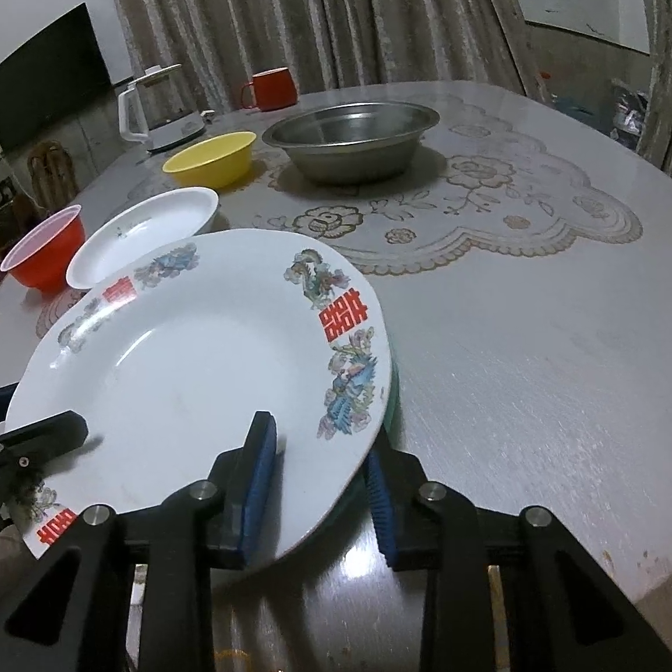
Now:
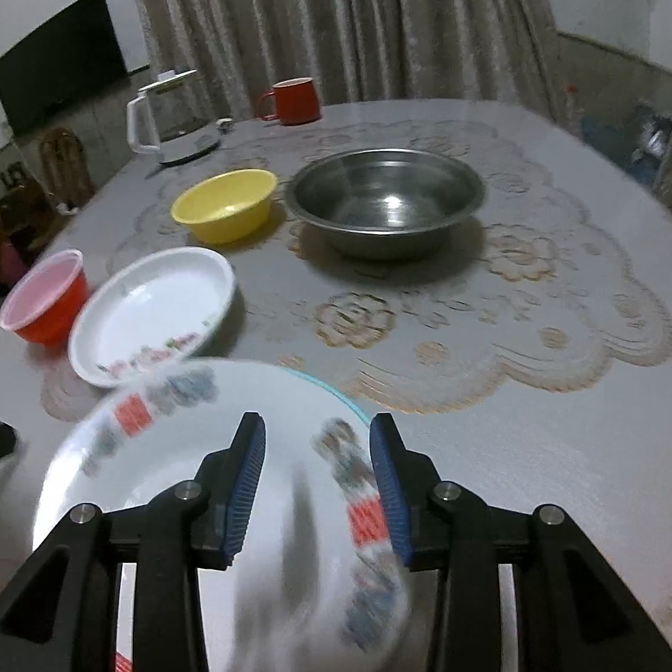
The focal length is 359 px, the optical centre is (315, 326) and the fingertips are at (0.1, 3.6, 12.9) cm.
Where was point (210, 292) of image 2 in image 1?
[197, 215]
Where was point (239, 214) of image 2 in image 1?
[224, 161]
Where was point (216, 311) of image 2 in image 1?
[202, 222]
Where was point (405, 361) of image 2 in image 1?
[375, 243]
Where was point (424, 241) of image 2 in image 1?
[388, 159]
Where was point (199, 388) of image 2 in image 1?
[183, 260]
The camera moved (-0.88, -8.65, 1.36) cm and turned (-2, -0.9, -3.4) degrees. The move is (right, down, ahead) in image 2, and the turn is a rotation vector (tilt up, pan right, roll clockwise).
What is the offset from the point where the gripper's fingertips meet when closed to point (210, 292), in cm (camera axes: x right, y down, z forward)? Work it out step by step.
In image 1: (197, 215)
Lens distortion: too large to triangulate
Depth by eye ~ 28.9 cm
Right of the camera ~ -8.8 cm
Down from the camera ~ -2.8 cm
From the fingertips = (right, down, depth) - fingertips = (-8.8, -2.8, 28.9) - (0.1, 3.6, 12.9) = (-8.9, -6.4, 16.0) cm
Would the fingertips close on that exact spot? no
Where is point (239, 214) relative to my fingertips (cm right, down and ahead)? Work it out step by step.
In image 1: (224, 161)
Lens distortion: too large to triangulate
Depth by eye ~ 32.1 cm
Right of the camera ~ -7.2 cm
Down from the camera ~ -10.5 cm
From the fingertips = (right, down, depth) - fingertips = (-7.2, -10.5, 32.1) - (0.1, 3.6, 12.9) = (-7.3, -14.1, 19.2) cm
Would the fingertips close on that exact spot? no
